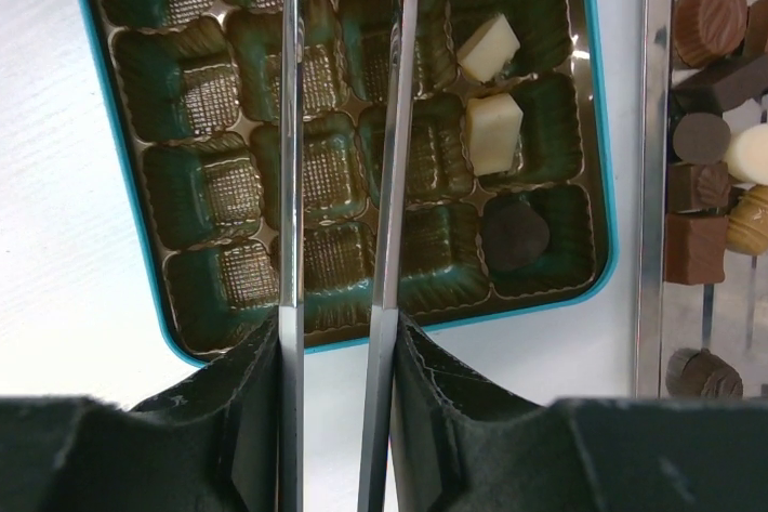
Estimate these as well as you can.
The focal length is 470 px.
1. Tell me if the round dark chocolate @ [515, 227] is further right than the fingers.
yes
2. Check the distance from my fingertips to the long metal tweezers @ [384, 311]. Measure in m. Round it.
About 0.04 m.
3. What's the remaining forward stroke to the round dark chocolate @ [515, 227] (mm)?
Approx. 62 mm.
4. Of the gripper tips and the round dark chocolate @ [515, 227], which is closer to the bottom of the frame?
The gripper tips.
